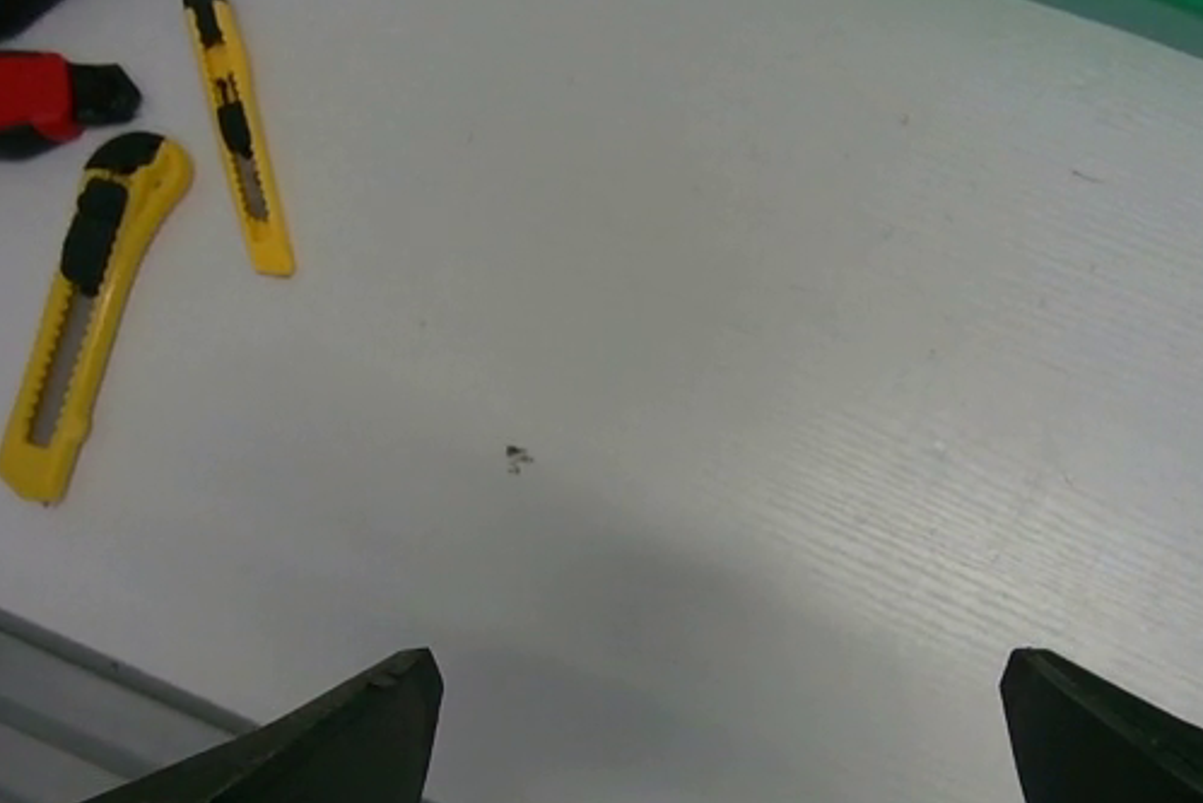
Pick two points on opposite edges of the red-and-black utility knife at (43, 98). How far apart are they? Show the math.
Real size ≈ 2.9 cm
Edge pixels: (43, 54), (43, 148)
Size in pixels = 148 - 54 = 94 px
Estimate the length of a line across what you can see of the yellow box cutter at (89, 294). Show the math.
Real size ≈ 12.5 cm
Edge pixels: (12, 487), (154, 133)
Size in pixels = √((154 - 12)² + (487 - 133)²) = 381 px
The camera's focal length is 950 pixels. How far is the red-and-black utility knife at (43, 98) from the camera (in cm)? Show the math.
Depth = focal length × real size / size in pixels = 950 × 2.9 / 94 = 29.3 cm
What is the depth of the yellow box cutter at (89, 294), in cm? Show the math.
Depth = focal length × real size / size in pixels = 950 × 12.5 / 381 = 31.2 cm
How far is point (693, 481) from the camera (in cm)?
30.8
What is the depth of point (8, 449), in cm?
30.8
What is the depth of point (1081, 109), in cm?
30.9
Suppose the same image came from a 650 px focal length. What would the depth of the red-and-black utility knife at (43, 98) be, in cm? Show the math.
Depth = focal length × real size / size in pixels = 650 × 2.9 / 94 = 20.1 cm
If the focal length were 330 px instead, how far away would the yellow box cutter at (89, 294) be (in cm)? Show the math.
Depth = focal length × real size / size in pixels = 330 × 12.5 / 381 = 10.8 cm
